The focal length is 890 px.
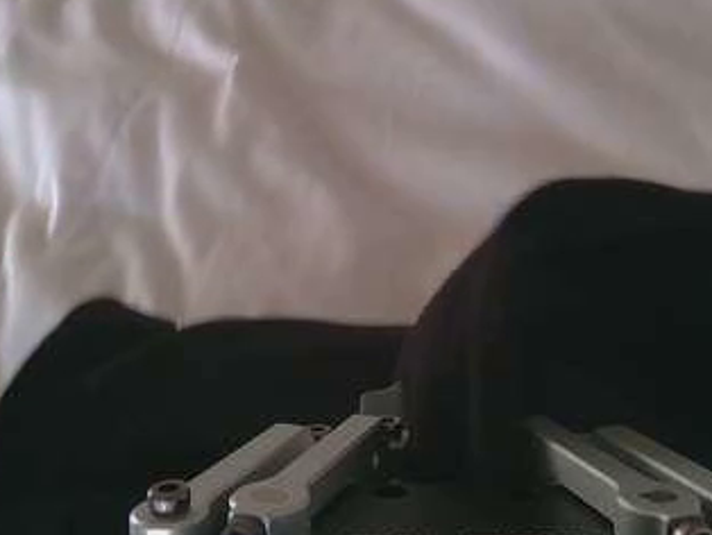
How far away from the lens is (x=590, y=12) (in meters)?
0.44

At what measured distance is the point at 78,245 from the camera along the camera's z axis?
0.47 meters

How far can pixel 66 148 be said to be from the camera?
0.53 meters

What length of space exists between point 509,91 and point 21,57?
0.38 m

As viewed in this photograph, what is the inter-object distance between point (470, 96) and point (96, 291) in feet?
0.68

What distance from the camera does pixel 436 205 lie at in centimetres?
39.8

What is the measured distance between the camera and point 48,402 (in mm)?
333

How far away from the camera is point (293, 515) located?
129 millimetres

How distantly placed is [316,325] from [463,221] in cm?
8.1

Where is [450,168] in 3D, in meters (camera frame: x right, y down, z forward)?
(0.044, -0.046, 0.411)

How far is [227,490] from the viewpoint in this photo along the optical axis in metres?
0.14

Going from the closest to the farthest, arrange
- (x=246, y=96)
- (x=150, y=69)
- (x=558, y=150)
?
(x=558, y=150) < (x=246, y=96) < (x=150, y=69)

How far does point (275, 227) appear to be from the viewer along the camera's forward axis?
42.2 centimetres

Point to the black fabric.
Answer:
[642, 313]

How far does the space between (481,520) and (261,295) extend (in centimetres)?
26.7

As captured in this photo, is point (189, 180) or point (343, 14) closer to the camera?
point (189, 180)

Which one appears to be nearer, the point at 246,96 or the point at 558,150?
the point at 558,150

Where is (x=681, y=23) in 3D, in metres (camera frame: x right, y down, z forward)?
(0.157, -0.118, 0.415)
